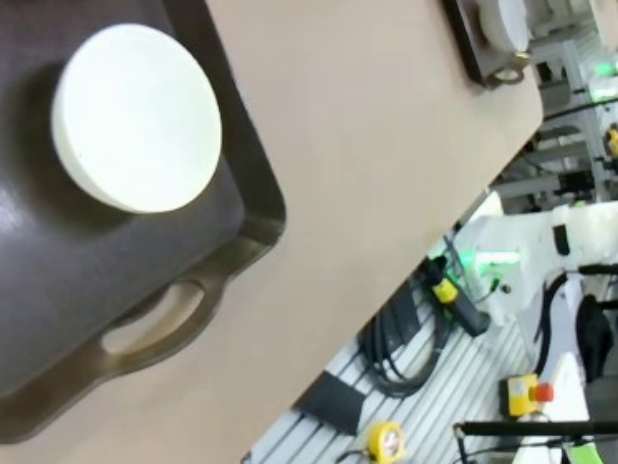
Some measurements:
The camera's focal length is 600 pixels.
1. I want to know how far the surface at (52, 145) is from the camera.
13.5 inches
2. Can you see whether the surface at (610, 406) or the surface at (401, 184) is farther from the camera?
the surface at (610, 406)
3. Distance from camera: which is greater, the surface at (529, 269) or the surface at (40, 449)?
the surface at (529, 269)
4. Let me know the depth of the surface at (274, 135).
20.0 inches
5. How far away from the viewer does the surface at (9, 350) sit?
12.1 inches
